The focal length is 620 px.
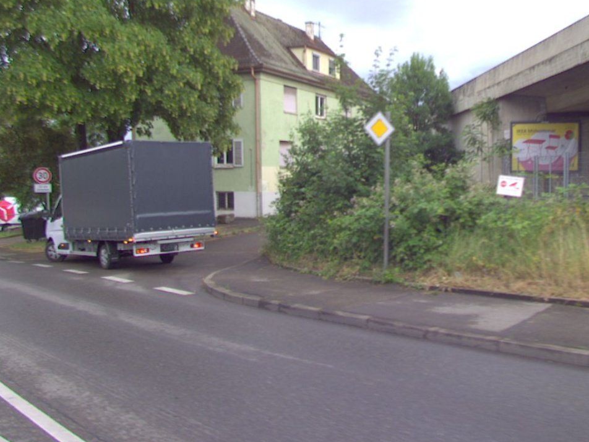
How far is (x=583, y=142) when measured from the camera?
32.4 metres

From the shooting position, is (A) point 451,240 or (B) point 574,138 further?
(B) point 574,138

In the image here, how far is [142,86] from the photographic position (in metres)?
25.6

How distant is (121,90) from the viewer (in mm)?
21044

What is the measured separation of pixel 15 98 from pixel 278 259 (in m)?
10.6

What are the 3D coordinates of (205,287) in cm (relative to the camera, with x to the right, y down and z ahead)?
(-172, 127, 1251)

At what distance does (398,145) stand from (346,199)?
158 centimetres

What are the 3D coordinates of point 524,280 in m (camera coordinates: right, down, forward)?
(3.30, 0.84, 8.54)

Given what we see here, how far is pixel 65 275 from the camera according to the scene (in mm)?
17107

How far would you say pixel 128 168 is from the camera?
1562 centimetres

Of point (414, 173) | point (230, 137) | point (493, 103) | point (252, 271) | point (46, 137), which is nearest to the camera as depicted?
point (414, 173)

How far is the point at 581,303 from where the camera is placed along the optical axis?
7.45 metres

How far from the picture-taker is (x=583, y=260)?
313 inches

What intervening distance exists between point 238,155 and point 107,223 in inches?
597

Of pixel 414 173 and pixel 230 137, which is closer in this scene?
pixel 414 173

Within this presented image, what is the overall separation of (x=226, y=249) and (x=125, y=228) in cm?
627

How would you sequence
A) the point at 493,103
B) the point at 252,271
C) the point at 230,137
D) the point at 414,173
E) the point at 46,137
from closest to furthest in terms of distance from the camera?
the point at 414,173, the point at 252,271, the point at 46,137, the point at 230,137, the point at 493,103

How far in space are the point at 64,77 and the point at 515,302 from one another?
17160 mm

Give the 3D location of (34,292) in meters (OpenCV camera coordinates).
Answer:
(-5.30, 1.43, 13.48)

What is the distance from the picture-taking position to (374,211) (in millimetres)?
11215

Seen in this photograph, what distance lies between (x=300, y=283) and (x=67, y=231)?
10214mm

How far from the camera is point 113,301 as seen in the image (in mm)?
11896

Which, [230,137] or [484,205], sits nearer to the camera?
[484,205]
